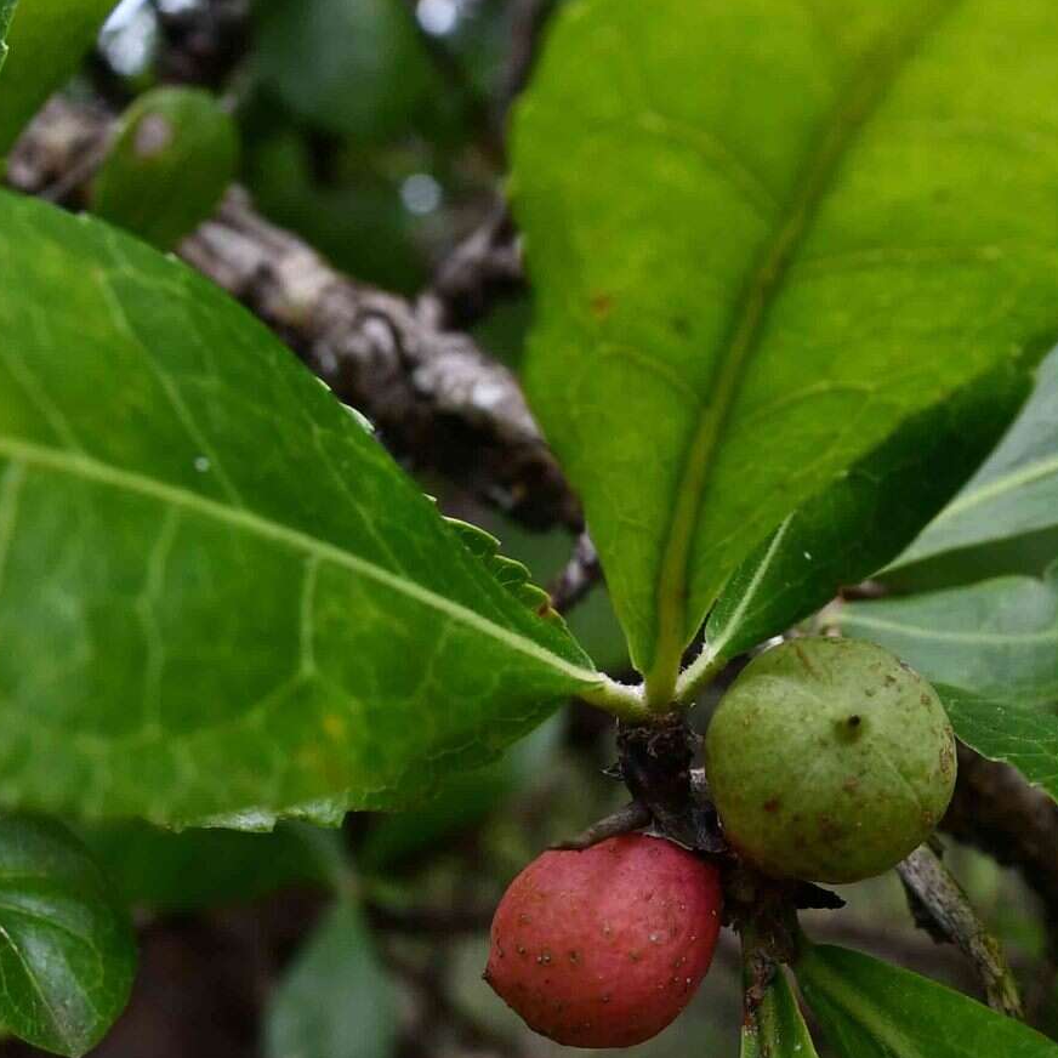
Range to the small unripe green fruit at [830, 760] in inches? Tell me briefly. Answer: In camera coordinates, the small unripe green fruit at [830, 760] has a depth of 5 in.
